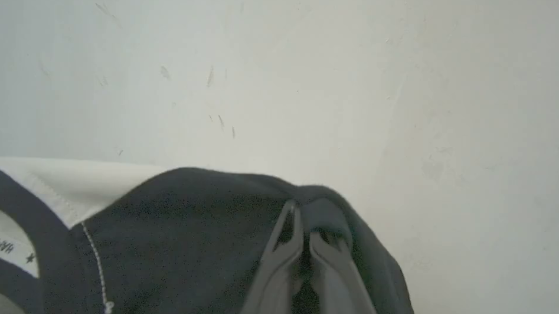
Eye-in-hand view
The spot at (196, 120) and the spot at (529, 137): distance? I need it in cm. Just the number.
41.1
what depth is the spot at (513, 23) at
I need it in cm. Just the number.
26.7
Find the distance between the spot at (74, 18) and the spot at (67, 18). I need it in cm. Just the number.
1.1
How much farther away does the spot at (74, 18) sit than the spot at (526, 75)? I need it in cm. Just the number.
12.3
Is the spot at (196, 120) set back farther from the camera than the spot at (529, 137)? True or false?
true
Taking 80 centimetres as the threshold, is the spot at (123, 35) beyond it from the camera? True or false?
false
Can you measure the spot at (123, 35) to the spot at (513, 23)? I need it in cm. Just the number.
44.7
How far from the camera would you say the spot at (67, 18) is? I need it in cm. Just the number.
40.4
